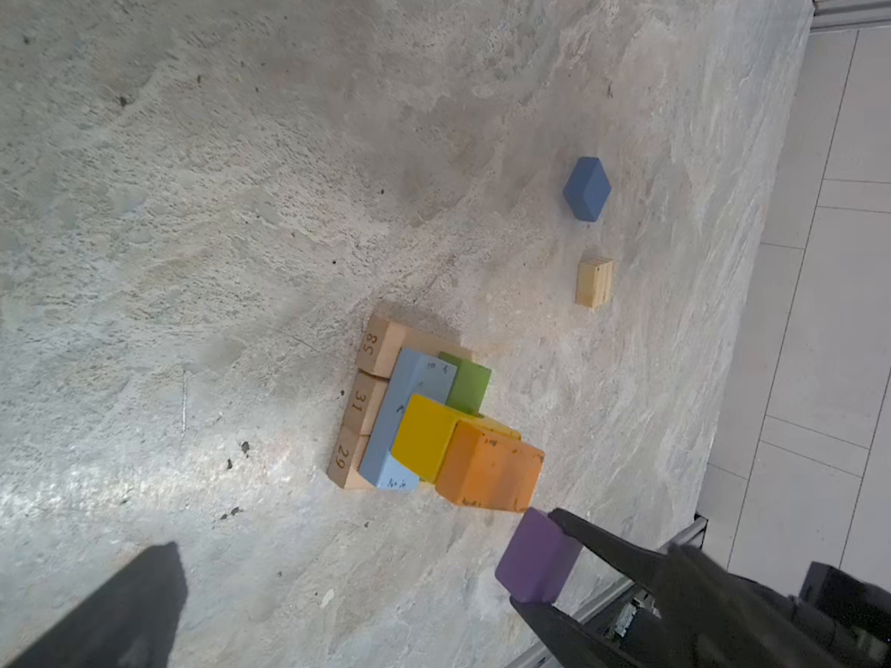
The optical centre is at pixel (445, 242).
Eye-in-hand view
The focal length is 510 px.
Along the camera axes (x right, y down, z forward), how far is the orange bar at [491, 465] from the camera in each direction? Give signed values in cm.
[2.9, 7.3, 21.4]
